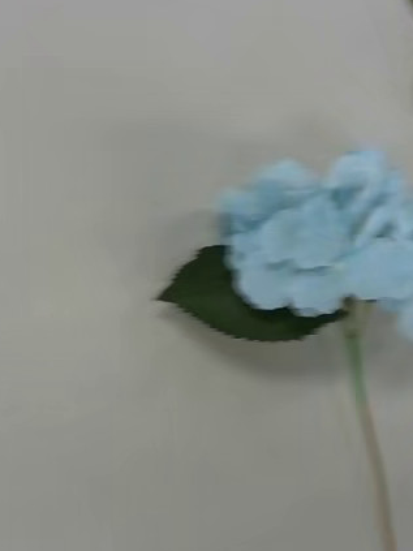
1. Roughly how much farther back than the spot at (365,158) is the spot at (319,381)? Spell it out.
Seven centimetres
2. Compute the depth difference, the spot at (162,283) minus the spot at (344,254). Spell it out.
Five centimetres
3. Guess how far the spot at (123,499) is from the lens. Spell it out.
Twenty-eight centimetres
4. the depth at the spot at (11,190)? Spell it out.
Twenty-nine centimetres
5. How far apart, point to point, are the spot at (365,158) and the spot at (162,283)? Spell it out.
Thirteen centimetres
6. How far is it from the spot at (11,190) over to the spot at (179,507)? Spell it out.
Twenty-one centimetres
